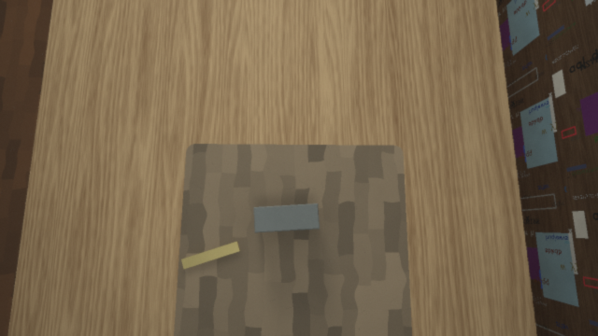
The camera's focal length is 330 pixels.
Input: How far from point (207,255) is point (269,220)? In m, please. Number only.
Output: 0.10
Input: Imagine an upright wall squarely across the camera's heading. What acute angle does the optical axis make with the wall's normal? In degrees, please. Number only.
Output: 80
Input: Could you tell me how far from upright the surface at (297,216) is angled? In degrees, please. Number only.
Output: 90
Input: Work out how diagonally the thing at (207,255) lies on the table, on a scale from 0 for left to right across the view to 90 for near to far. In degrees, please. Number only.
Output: 18
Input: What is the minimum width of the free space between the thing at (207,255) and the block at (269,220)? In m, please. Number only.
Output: 0.03
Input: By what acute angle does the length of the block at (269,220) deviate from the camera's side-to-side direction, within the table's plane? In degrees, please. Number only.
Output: 3
